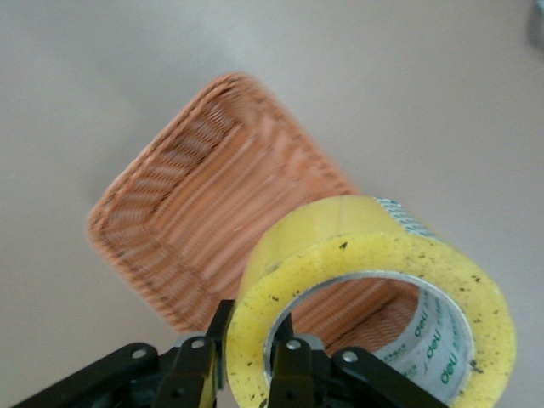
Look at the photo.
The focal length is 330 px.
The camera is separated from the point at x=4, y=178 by 16 in.
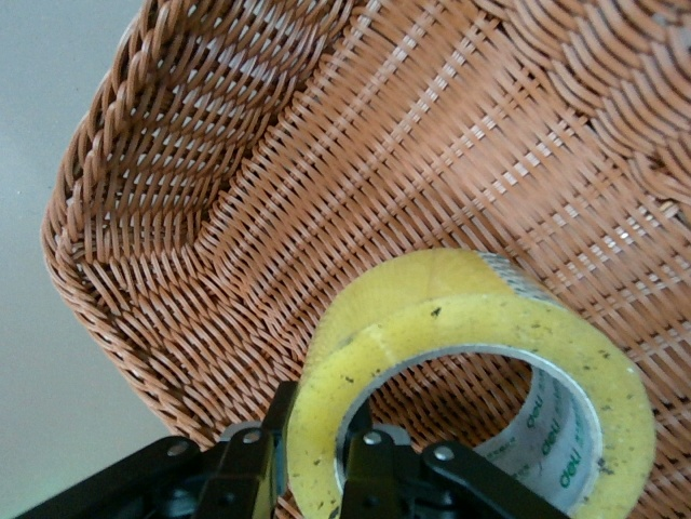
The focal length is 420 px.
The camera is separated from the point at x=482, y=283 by 5 in.
